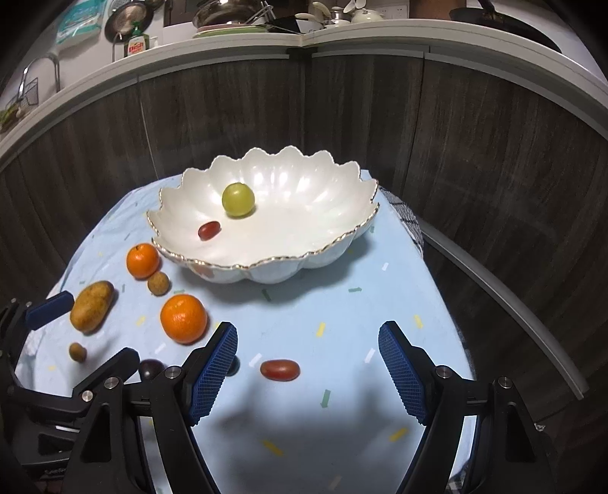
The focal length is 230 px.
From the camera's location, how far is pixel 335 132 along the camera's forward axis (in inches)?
20.63

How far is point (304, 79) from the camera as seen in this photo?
517mm

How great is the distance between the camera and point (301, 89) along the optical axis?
1.772 ft

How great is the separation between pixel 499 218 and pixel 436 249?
0.154m

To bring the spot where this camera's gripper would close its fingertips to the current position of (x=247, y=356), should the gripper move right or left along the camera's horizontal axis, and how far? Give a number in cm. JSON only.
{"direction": "left", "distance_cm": 5.2}

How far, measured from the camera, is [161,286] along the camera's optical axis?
0.220 meters

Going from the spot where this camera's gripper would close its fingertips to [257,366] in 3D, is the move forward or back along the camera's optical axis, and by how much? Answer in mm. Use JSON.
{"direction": "forward", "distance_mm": 48}

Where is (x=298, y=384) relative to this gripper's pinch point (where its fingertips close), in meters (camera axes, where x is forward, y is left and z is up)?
(0.037, 0.008, -0.060)

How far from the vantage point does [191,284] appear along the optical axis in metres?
0.241

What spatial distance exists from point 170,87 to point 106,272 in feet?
1.432

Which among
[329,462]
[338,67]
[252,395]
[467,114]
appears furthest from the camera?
[338,67]

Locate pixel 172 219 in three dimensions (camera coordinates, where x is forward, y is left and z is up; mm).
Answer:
(265, 176, 55)

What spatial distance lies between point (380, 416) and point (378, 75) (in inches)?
20.70

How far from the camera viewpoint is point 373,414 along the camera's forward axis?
0.476 feet

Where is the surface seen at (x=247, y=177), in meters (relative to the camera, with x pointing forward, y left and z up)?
(0.365, 0.102, 0.141)

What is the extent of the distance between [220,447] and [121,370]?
9.2 centimetres

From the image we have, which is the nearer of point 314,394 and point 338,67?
point 314,394

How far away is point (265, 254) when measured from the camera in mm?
266

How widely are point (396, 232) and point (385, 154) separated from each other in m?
0.225

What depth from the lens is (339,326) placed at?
20.6cm

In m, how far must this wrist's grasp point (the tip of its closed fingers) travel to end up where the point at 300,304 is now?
0.095

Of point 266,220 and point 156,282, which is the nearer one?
point 156,282

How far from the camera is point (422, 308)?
0.695 ft

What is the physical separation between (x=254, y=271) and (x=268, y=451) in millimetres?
139

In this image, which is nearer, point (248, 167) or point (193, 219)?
point (193, 219)

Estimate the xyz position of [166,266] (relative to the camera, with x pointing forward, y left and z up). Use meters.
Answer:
(0.258, 0.179, -0.007)

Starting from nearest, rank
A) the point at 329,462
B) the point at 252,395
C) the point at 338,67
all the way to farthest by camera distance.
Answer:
the point at 329,462, the point at 252,395, the point at 338,67
